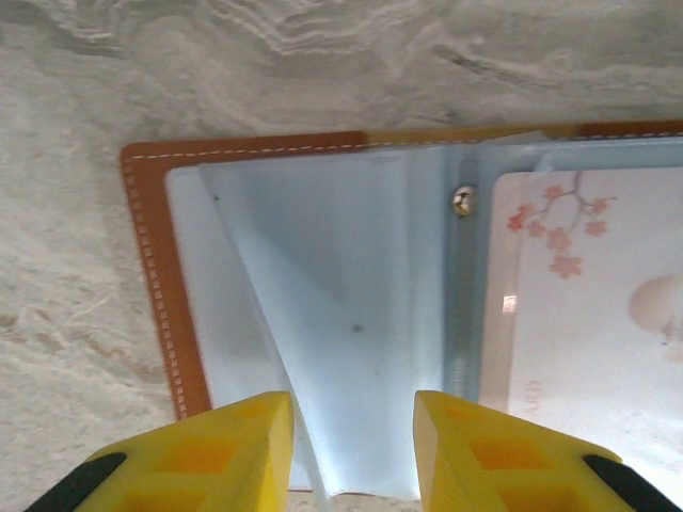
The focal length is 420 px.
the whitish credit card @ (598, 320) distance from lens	8.9 centimetres
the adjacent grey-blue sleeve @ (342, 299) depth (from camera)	10.5 centimetres
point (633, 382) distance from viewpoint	9.3 centimetres
